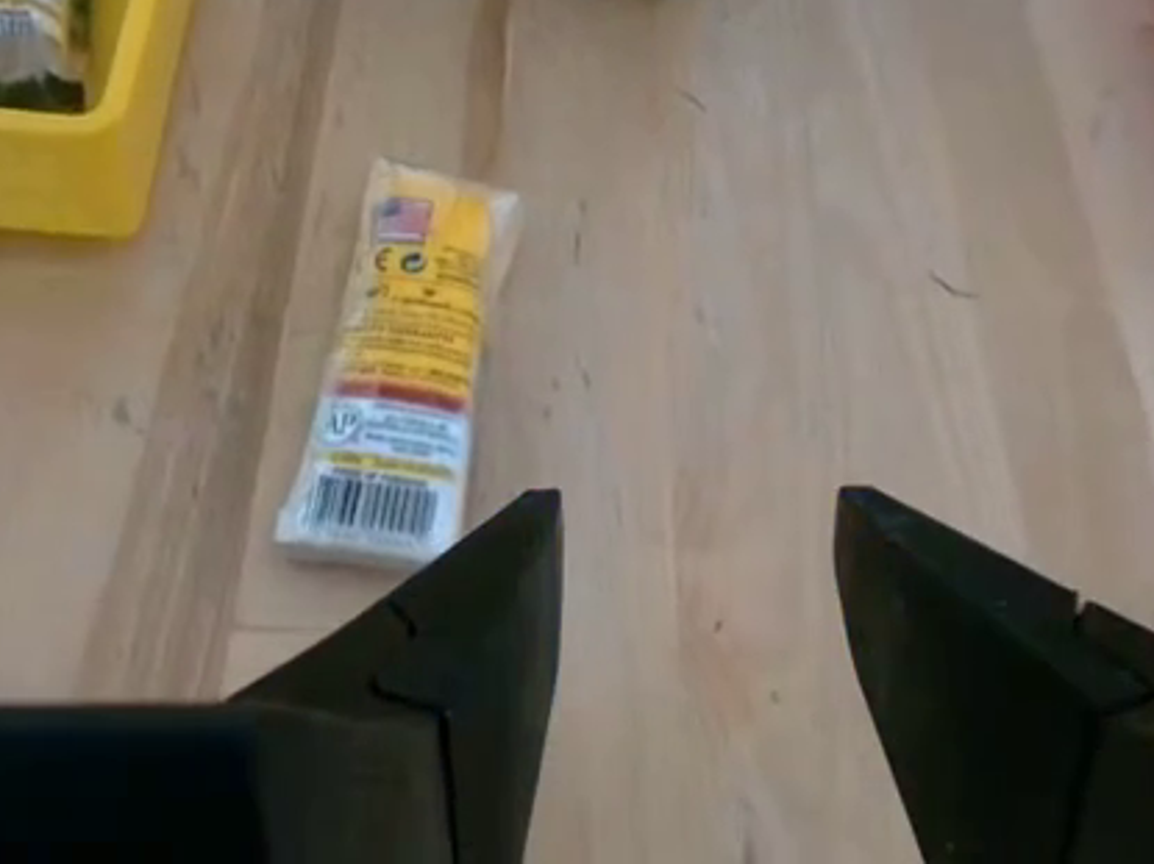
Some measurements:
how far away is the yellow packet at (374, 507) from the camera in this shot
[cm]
approximately 18.0 centimeters
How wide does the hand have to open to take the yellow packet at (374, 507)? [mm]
approximately 31 millimeters
